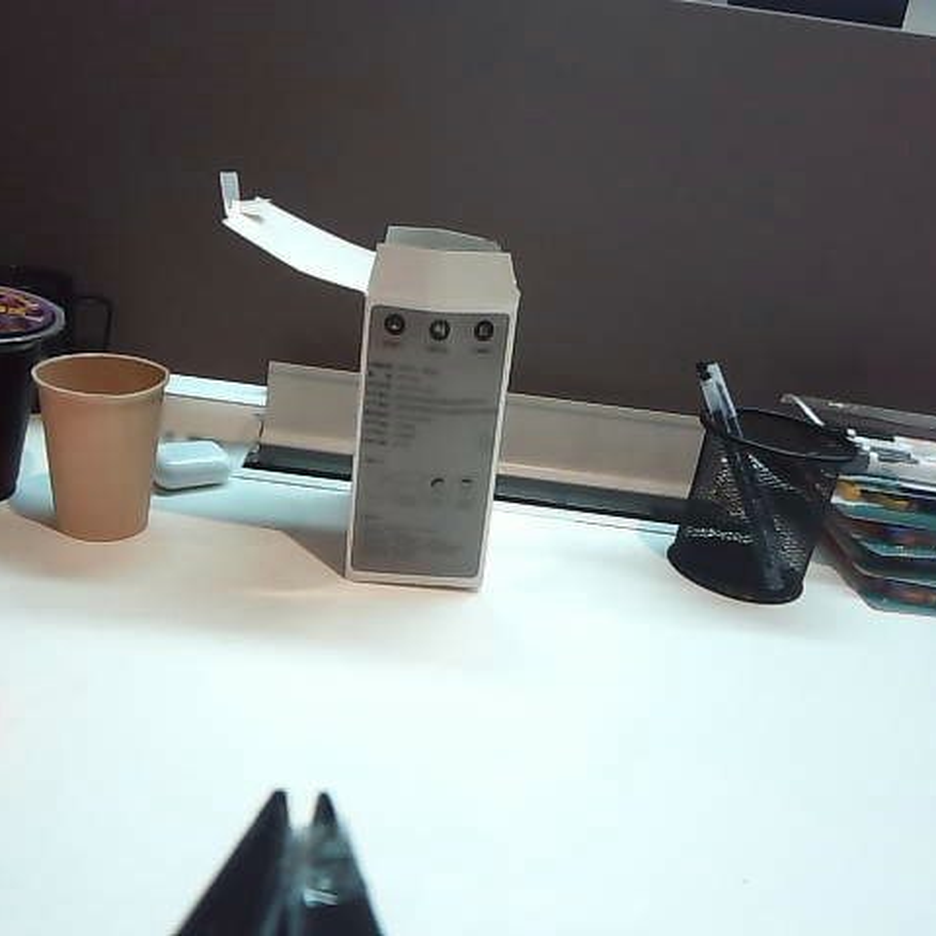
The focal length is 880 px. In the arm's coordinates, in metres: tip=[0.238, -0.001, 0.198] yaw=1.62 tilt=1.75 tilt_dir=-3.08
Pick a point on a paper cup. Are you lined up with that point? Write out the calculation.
Paper cup: pixel (100, 443)
Where the gripper would land if lowered straight down: below the image
Error right in the image ≈ -0.141 m
Error up in the image ≈ 0.387 m
Image right, in the arm's axes = (cos(yaw), sin(yaw)) = (cos(1.62), sin(1.62)) = (-0.049, 0.999)
Image up, in the arm's axes = (-sin(yaw), cos(yaw)) = (-0.999, -0.049)
Move = error right × image right + error up × image up = -0.141 × (-0.049, 0.999) + 0.387 × (-0.999, -0.049) = (-0.380, -0.160) m
Goal = tip + move = (0.238, -0.001) + (-0.380, -0.160) = (-0.142, -0.161) m
Distance to move = √((-0.380)² + (-0.160)²) = 0.412 m
Lined up (within 0.02 m)? 0.412 ≥ 0.02, so no
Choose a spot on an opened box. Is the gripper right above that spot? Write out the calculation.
Opened box: pixel (426, 410)
Where the gripper would land if lowered straight down: below the image
Error right in the image ≈ 0.034 m
Error up in the image ≈ 0.375 m
Image right, in the arm's axes = (cos(yaw), sin(yaw)) = (cos(1.62), sin(1.62)) = (-0.049, 0.999)
Image up, in the arm's axes = (-sin(yaw), cos(yaw)) = (-0.999, -0.049)
Move = error right × image right + error up × image up = 0.034 × (-0.049, 0.999) + 0.375 × (-0.999, -0.049) = (-0.376, 0.016) m
Goal = tip + move = (0.238, -0.001) + (-0.376, 0.016) = (-0.138, 0.015) m
Distance to move = √((-0.376)² + 0.016²) = 0.376 m
Lined up (within 0.02 m)? 0.376 ≥ 0.02, so no
